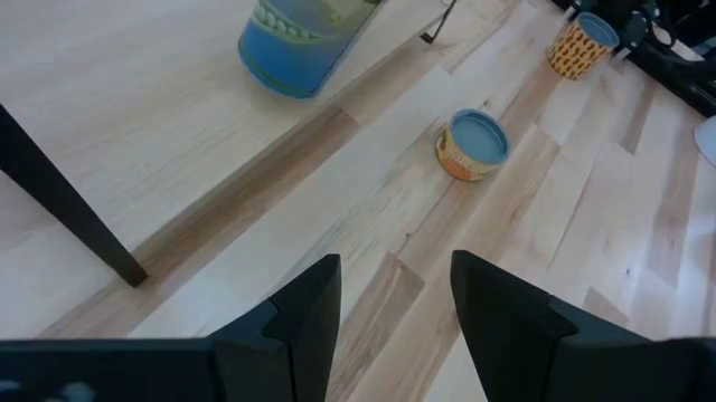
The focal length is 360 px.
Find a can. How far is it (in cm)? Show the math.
Position in the image: (473, 141)
Edge pixels: (445, 127), (498, 165)
Apparent size = sqrt((498 - 445)^2 + (165 - 127)^2) = 65 px
True size: about 6.1 cm
Depth = focal length * true size / apparent size = 360 * 6.1 / 65 = 33.8 cm
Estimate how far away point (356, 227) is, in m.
0.30
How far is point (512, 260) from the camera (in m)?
0.34
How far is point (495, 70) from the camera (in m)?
0.46
